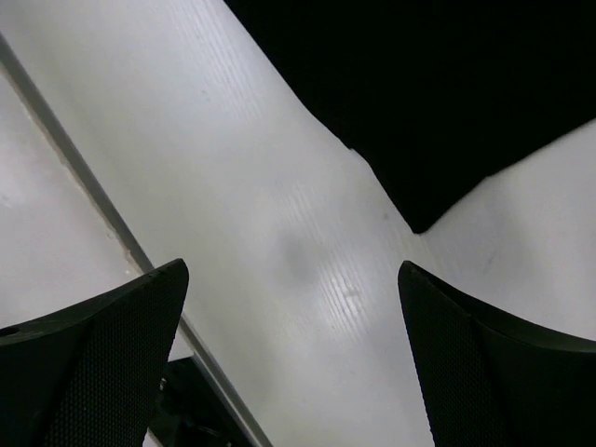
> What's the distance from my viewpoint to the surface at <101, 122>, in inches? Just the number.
10
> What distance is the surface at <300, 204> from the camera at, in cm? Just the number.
25
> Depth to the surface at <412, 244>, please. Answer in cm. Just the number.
24
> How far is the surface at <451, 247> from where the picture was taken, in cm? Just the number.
23
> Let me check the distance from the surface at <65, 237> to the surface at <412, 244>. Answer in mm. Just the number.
282
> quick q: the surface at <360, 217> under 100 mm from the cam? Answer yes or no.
no
